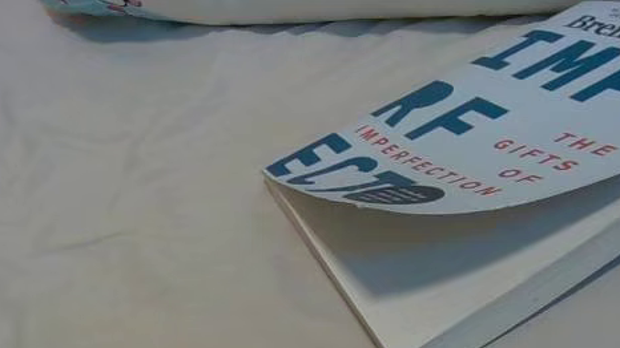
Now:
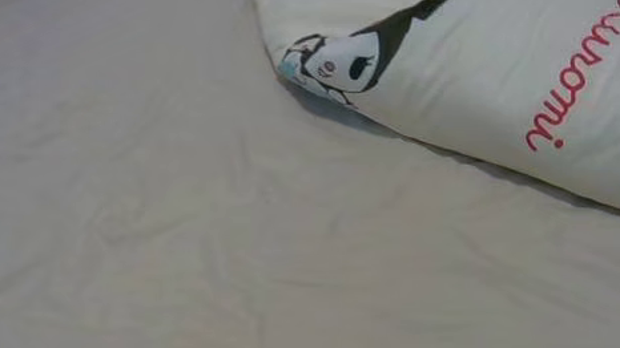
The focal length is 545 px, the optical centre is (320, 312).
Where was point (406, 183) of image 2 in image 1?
[229, 80]
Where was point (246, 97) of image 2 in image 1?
[8, 54]
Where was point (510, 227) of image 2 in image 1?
[387, 83]
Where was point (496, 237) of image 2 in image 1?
[371, 100]
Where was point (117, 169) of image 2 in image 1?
out of view
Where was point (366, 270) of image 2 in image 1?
[184, 202]
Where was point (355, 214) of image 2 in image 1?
[162, 137]
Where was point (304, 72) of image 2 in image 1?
out of view
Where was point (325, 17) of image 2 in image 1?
out of view
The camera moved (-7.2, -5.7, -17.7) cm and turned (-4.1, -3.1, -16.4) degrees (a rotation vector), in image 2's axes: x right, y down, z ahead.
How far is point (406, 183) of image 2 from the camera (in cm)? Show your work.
Match in image 1: (229, 80)
Lens distortion: small
With the camera's turn undone = (229, 80) rotated by (4.1, 3.1, 16.4) degrees = (333, 21)
Shift in y = 21 − 183 = -162 px
Pixels from centre = 21 − 312 = -291 px
Depth = (focal length × move down − pixels from centre × move ahead) ÷ shift = (545 × (-5.7) − (-291) × (-17.7)) ÷ (-162) = (-3106.5 − 5150.7) ÷ (-162) = -8257.2 ÷ (-162) = 51.0 cm
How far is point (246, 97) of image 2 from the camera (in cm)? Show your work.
Match in image 1: (8, 54)
Lens distortion: small
With the camera's turn undone = (8, 54) rotated by (4.1, 3.1, 16.4) degrees = (125, -64)
Shift in y = -64 − 97 = -161 px
Pixels from centre = -64 − 312 = -376 px
Depth = (focal length × move down − pixels from centre × move ahead) ÷ shift = (545 × (-5.7) − (-376) × (-17.7)) ÷ (-161) = (-3106.5 − 6655.2) ÷ (-161) = -9761.7 ÷ (-161) = 60.6 cm
